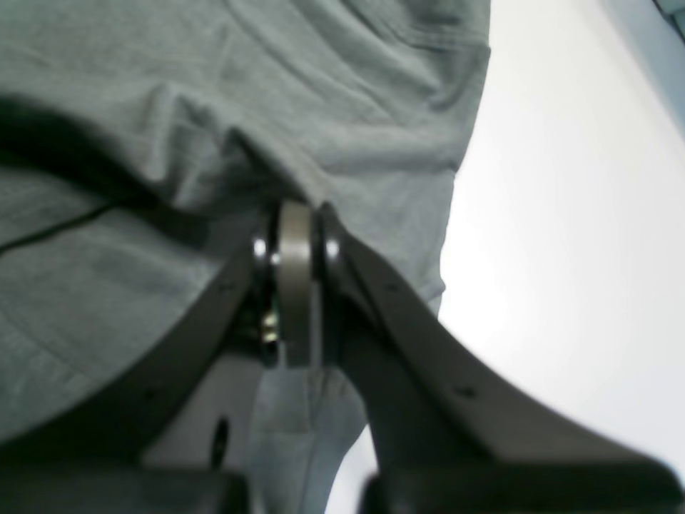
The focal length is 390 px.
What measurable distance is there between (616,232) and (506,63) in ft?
0.55

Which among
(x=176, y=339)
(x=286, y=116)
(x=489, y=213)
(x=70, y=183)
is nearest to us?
(x=176, y=339)

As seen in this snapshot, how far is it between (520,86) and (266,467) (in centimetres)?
28.2

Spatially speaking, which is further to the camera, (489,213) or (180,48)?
(489,213)

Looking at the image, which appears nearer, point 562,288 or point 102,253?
point 102,253

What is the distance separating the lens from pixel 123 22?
0.474 ft

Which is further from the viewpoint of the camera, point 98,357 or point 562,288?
point 562,288

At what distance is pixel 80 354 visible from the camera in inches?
5.24

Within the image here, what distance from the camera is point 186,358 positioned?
2.46 inches

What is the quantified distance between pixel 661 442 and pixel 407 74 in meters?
0.37

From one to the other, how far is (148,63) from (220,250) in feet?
0.26

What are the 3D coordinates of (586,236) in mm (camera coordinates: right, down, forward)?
(182, -15, 312)

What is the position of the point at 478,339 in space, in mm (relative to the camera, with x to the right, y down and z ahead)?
(80, 50, 244)

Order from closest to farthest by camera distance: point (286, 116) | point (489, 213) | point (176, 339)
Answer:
point (176, 339) → point (286, 116) → point (489, 213)

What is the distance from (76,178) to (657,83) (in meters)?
0.49

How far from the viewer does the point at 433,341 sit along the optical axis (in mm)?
70

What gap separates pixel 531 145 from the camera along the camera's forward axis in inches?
11.12

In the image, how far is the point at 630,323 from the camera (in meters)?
0.34

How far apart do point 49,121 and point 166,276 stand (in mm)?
67

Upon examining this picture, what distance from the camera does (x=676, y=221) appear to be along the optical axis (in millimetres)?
396

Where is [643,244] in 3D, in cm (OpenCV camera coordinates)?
(25.5, -1.1, 35.8)

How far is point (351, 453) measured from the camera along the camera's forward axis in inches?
7.57

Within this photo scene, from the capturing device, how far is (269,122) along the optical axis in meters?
0.18
